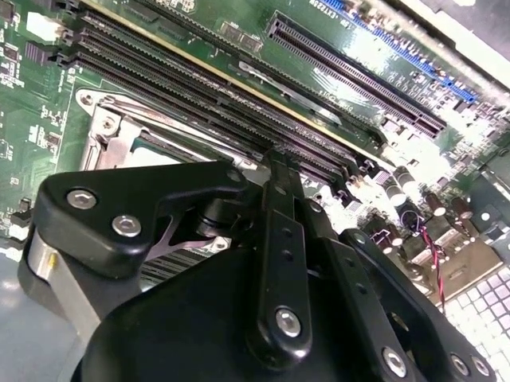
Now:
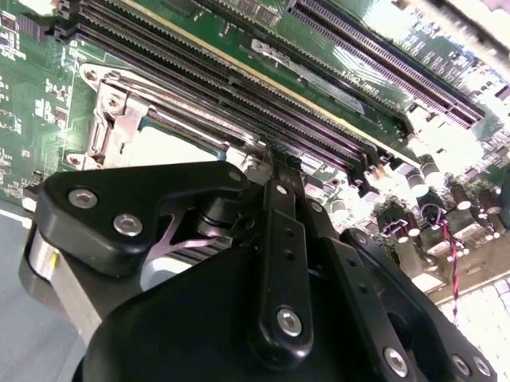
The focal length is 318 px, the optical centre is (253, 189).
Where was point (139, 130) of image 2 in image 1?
[132, 152]
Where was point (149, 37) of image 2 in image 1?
[144, 63]
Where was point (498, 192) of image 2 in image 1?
[468, 200]
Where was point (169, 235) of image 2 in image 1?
[167, 236]
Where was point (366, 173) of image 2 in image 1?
[347, 183]
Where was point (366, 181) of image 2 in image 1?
[349, 192]
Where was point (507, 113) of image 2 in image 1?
[465, 124]
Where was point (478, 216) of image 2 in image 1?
[454, 223]
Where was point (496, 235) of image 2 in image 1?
[472, 239]
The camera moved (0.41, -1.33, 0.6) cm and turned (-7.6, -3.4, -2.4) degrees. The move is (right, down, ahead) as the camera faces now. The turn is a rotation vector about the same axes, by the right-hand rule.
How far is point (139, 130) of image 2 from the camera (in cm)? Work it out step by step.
In image 1: (132, 152)
Lens distortion: small
Corrected for the turn = (132, 152) rotated by (7.6, 3.4, 2.4) degrees = (153, 105)
Shift in y = 105 − 130 = -25 px
Pixels from centre = 105 − 189 = -84 px
Depth = (focal length × move down − pixels from centre × move ahead) / shift = (318 × (-1.33) − (-84) × 0.6) / (-25) = (-422.94 − (-50.4)) / (-25) = -372.54 / (-25) = 14.9 cm
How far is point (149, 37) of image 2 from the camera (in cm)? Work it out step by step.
In image 1: (144, 63)
Lens distortion: small
Corrected for the turn = (144, 63) rotated by (7.6, 3.4, 2.4) degrees = (165, 10)
Shift in y = 10 − 37 = -27 px
Pixels from centre = 10 − 189 = -179 px
Depth = (focal length × move down − pixels from centre × move ahead) / shift = (318 × (-1.33) − (-179) × 0.6) / (-27) = (-422.94 − (-107.4)) / (-27) = -315.54 / (-27) = 11.7 cm
